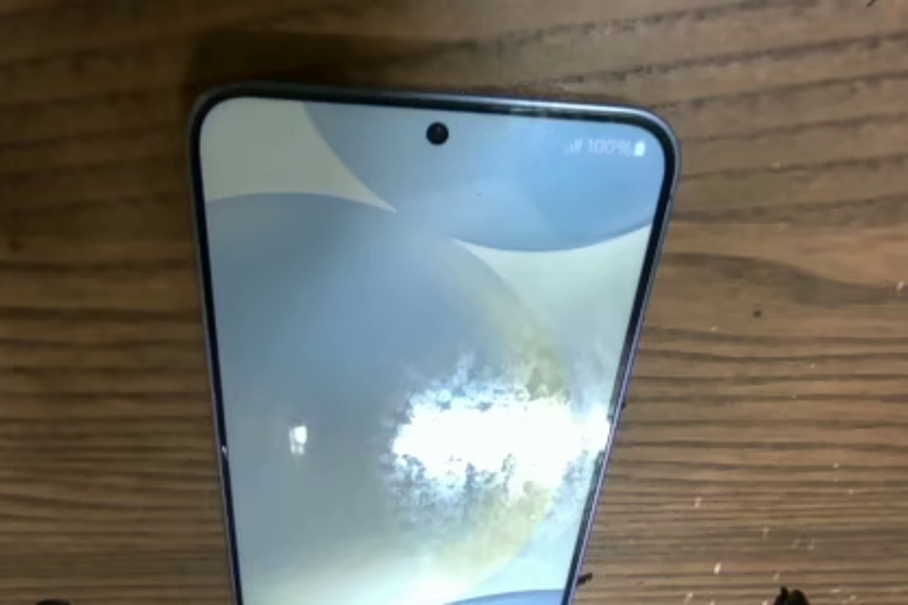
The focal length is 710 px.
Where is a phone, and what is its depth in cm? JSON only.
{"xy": [432, 392], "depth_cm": 13.1}
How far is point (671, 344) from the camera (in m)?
0.13
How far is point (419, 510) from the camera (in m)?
0.15
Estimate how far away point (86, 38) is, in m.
0.10
